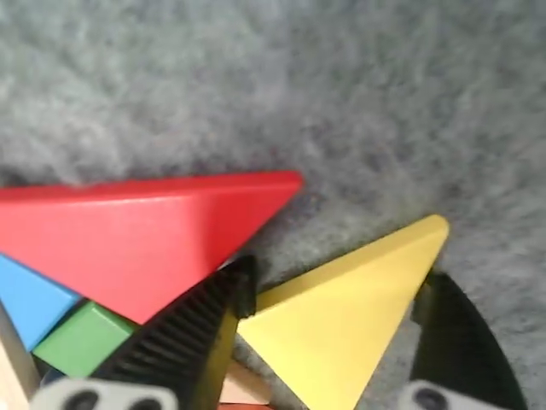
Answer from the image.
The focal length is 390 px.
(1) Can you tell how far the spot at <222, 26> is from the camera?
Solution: 8.4 centimeters
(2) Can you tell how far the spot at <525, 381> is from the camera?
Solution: 13.8 centimeters
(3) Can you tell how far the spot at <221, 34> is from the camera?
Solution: 8.5 centimeters
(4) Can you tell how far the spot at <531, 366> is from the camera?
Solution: 13.4 centimeters
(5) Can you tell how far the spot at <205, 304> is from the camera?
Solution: 9.9 centimeters
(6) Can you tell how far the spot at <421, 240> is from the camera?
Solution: 10.2 centimeters
